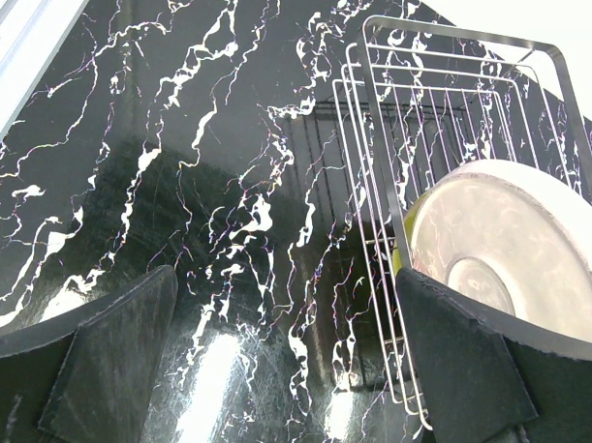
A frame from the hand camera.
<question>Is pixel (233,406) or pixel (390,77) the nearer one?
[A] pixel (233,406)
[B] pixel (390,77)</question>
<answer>A</answer>
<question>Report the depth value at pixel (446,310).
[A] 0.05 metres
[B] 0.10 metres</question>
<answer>B</answer>
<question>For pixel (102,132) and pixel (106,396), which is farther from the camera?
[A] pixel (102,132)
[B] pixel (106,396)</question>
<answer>A</answer>
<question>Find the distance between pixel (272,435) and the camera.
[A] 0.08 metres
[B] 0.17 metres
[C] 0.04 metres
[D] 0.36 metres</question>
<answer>D</answer>
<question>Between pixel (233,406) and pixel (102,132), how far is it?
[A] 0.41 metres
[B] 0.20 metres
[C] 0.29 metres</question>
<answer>C</answer>
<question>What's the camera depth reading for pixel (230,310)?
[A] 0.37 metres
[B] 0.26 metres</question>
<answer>A</answer>
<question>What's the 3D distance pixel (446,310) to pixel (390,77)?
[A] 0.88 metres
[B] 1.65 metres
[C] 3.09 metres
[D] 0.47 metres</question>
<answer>D</answer>
